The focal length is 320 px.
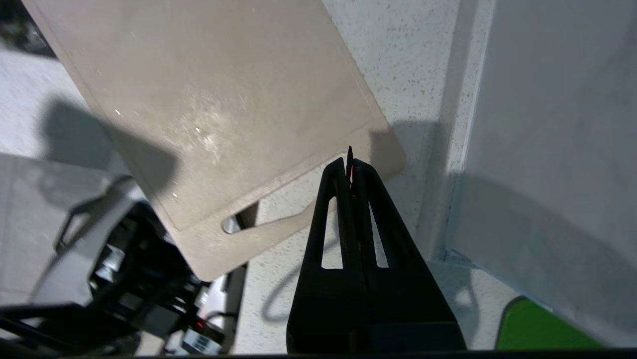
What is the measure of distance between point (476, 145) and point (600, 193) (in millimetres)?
117

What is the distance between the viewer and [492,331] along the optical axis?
346mm

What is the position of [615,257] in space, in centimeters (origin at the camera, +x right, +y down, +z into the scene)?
(15.3, 3.9, 16.3)

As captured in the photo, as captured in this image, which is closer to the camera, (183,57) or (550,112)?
(550,112)

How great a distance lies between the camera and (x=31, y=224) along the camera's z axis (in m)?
1.214

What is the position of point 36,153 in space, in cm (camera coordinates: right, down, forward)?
(-28.3, -2.8, 31.7)

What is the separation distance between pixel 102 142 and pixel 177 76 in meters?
0.100

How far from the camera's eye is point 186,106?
0.311 metres

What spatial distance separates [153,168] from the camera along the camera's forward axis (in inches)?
12.43

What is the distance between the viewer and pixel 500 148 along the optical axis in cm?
26.0

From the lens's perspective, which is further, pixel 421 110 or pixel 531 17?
pixel 421 110

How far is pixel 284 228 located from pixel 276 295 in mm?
74

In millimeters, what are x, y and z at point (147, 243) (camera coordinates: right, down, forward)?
(-512, 183, 951)

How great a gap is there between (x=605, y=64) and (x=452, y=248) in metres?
0.174

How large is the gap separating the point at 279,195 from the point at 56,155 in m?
0.227

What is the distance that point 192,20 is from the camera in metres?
0.305

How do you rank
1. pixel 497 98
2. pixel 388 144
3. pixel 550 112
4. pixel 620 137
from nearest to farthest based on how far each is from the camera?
pixel 620 137, pixel 550 112, pixel 497 98, pixel 388 144

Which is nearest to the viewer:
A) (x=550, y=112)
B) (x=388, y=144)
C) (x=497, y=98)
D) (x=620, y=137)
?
(x=620, y=137)

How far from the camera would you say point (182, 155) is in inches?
12.43

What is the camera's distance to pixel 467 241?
274 mm

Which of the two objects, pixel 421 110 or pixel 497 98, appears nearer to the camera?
pixel 497 98

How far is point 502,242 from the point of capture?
23.8cm

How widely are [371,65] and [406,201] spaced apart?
14.4cm
